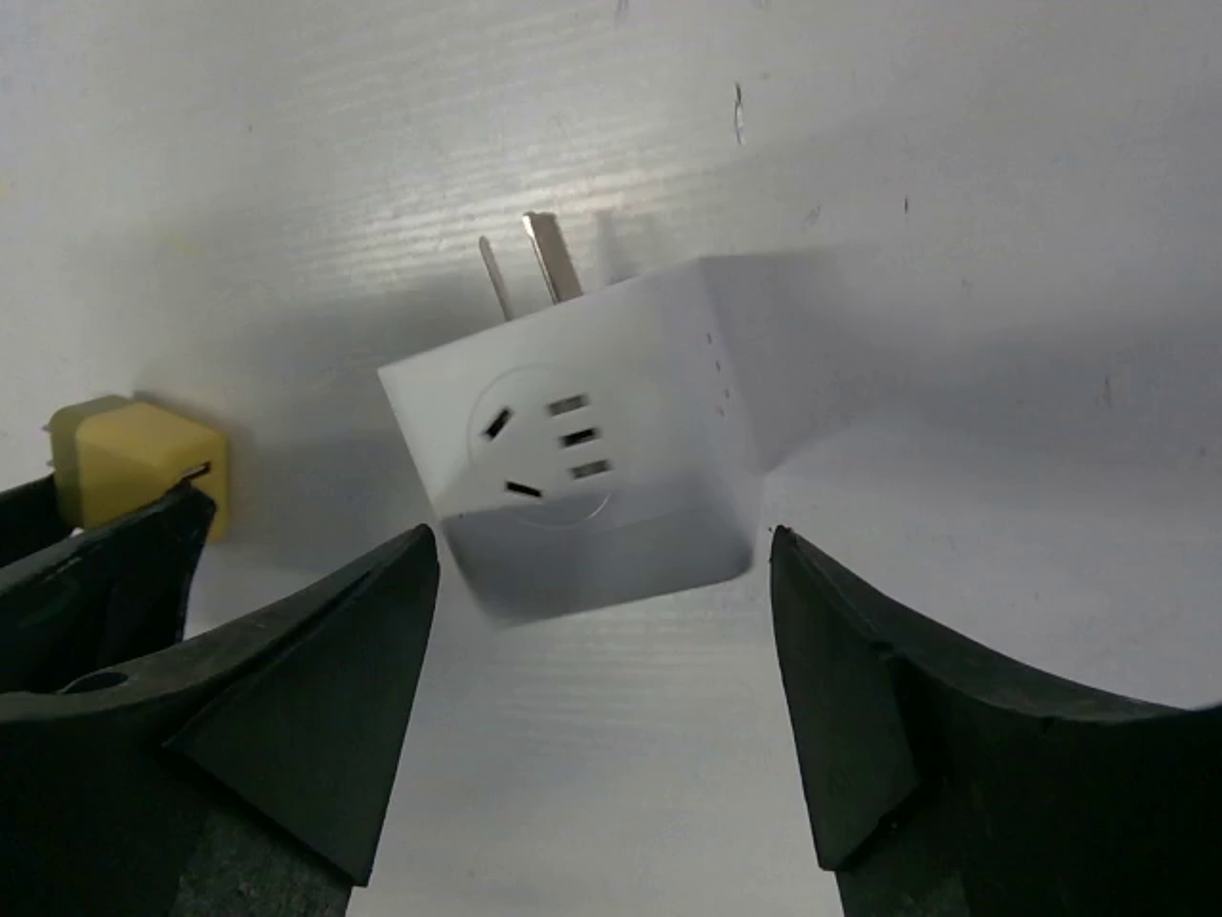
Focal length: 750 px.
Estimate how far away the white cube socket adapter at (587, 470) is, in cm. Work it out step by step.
Actual size ≈ 5.6 cm
Edge pixels: (541, 312), (625, 600)
Size in the image = √((625 - 541)² + (600 - 312)²) = 300 px
Depth = focal length · actual size / size in the image = 750 · 5.6 / 300 = 14.0 cm
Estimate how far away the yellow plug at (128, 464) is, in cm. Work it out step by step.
Actual size ≈ 5.3 cm
Edge pixels: (53, 458), (228, 473)
Size in the image = √((228 - 53)² + (473 - 458)²) = 176 px
Depth = focal length · actual size / size in the image = 750 · 5.3 / 176 = 22.6 cm
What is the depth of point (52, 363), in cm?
25.3
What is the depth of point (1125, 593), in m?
0.174
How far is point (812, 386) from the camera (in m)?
0.180
